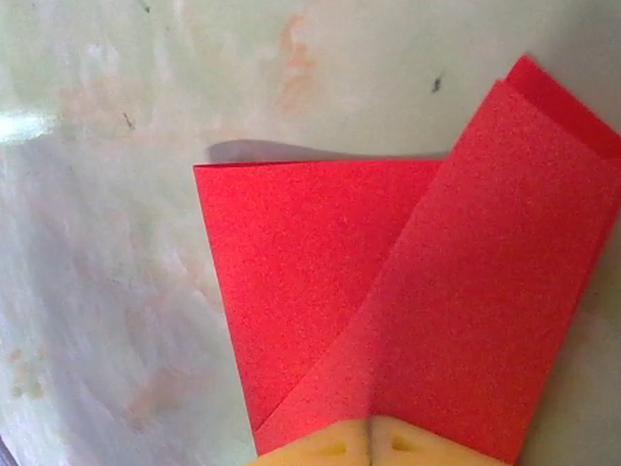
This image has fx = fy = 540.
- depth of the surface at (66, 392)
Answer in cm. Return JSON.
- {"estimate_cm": 27.6}
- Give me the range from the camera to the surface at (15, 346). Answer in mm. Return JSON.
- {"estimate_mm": 345}
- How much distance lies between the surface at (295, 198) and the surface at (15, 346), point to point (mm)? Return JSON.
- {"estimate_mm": 321}
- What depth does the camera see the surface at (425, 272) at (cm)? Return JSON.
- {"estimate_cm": 7.2}
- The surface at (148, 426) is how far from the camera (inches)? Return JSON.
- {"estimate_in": 7.5}
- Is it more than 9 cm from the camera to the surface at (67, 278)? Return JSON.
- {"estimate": true}
